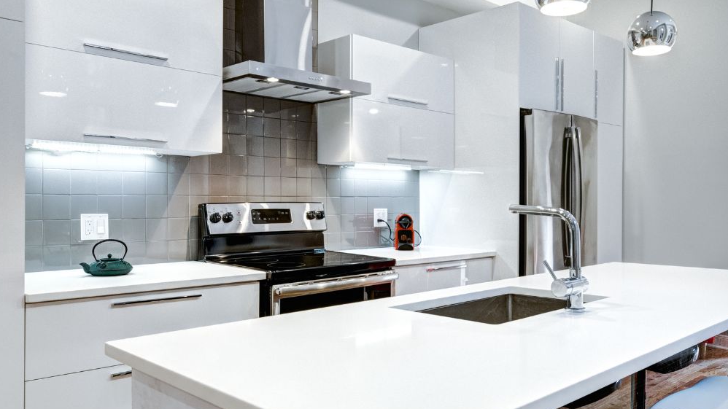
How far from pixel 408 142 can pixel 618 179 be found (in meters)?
1.76

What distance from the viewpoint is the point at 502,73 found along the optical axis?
3.96 m

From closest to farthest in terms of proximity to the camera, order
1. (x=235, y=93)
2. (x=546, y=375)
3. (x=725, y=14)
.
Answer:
(x=546, y=375) < (x=235, y=93) < (x=725, y=14)

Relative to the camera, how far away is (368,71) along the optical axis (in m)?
3.66

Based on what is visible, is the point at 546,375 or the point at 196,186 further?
the point at 196,186

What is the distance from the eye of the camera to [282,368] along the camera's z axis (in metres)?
1.23

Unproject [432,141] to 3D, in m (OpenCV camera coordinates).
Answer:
(0.42, -0.36, 4.03)

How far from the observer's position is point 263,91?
11.4 feet

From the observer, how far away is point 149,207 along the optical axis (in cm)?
313

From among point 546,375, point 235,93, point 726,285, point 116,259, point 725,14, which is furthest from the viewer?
point 725,14

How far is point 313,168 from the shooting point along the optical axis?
3.80 meters

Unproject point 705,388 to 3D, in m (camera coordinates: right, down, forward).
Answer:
(0.90, 0.49, 1.68)

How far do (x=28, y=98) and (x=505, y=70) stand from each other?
251 cm

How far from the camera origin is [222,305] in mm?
2680

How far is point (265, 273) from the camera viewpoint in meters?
2.79

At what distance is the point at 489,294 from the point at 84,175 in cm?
181

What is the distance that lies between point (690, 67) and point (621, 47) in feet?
1.71

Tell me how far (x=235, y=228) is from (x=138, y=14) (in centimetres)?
106

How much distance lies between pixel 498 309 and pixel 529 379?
3.83 feet

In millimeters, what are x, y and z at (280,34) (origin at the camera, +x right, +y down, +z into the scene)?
(-391, -796, 3329)

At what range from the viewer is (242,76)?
306 centimetres

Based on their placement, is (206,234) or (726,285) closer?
(726,285)
